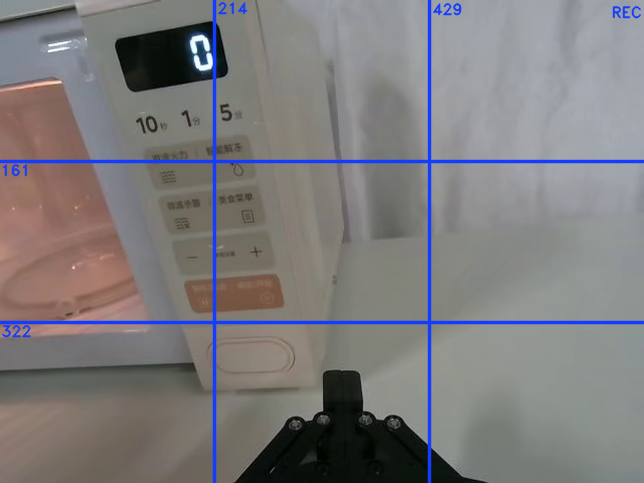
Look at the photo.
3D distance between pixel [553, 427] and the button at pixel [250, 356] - 18 centimetres.
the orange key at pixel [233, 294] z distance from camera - 23 centimetres.
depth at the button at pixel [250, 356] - 25 centimetres.
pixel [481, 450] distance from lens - 22 centimetres.
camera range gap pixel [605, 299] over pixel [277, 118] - 12 centimetres.
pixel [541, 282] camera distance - 36 centimetres.
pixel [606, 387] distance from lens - 25 centimetres.
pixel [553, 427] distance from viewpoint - 23 centimetres.
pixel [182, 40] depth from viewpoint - 18 centimetres.
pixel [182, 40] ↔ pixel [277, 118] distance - 6 centimetres.
